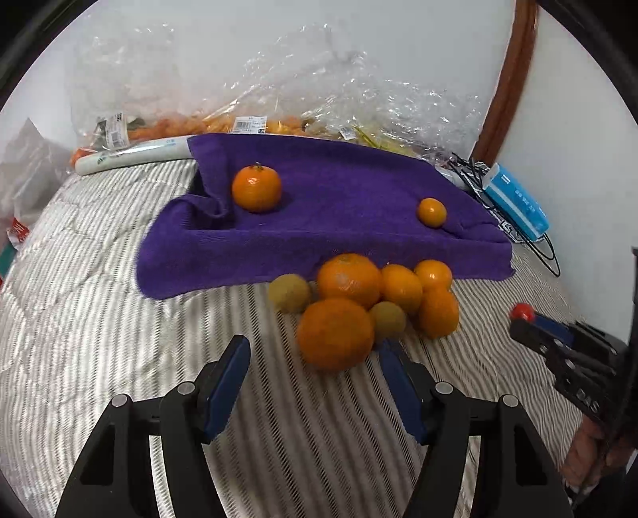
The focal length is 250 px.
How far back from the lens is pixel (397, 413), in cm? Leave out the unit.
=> 12.1
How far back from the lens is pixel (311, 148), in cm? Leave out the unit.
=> 29.1
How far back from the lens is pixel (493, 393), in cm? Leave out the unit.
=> 13.5
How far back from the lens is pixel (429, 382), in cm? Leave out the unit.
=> 7.4
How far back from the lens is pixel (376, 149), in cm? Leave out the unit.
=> 31.4
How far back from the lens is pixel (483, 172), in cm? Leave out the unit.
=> 44.1
